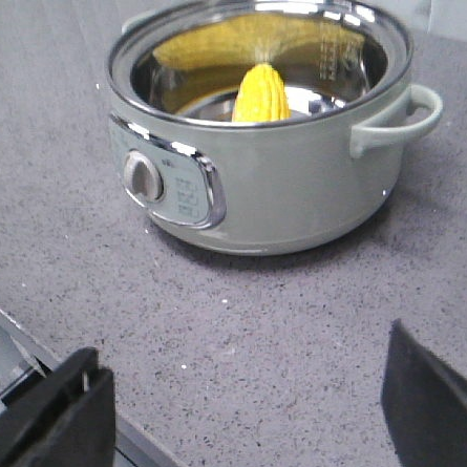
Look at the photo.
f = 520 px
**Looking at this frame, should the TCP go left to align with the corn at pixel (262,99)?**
no

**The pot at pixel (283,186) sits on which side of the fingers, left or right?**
right

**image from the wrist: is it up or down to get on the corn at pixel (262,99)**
up

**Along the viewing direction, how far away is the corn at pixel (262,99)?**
442 mm

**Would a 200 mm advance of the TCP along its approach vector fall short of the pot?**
yes

